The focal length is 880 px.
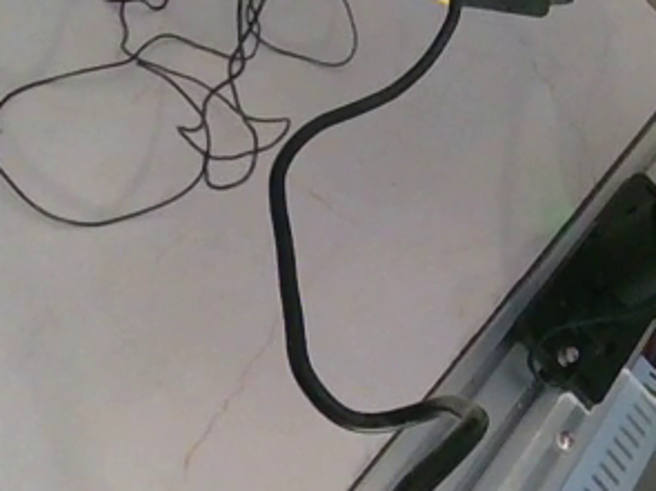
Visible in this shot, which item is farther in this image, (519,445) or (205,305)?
(519,445)

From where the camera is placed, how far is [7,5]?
446 millimetres

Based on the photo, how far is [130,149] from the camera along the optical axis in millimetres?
443

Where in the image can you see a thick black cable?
(279,243)

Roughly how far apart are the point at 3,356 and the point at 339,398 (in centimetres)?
16.1

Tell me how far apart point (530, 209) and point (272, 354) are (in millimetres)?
223

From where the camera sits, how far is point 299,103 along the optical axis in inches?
20.16

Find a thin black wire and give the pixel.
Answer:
[230,98]

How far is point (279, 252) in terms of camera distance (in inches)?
17.67

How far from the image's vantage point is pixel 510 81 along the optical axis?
61.5 centimetres

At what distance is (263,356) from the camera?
1.403ft

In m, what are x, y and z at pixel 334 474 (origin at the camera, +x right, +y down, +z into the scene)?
(0.003, 0.111, 0.418)

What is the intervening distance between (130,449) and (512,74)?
386 mm

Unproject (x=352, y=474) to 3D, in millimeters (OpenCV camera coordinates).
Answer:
(12, 112, 422)

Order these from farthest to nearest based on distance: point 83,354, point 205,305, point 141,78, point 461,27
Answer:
point 461,27 > point 141,78 > point 205,305 > point 83,354

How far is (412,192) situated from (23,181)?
0.22m

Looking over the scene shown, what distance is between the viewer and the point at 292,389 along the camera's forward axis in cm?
42.7

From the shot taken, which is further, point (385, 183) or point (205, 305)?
point (385, 183)

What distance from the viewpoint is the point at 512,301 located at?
52.6 cm
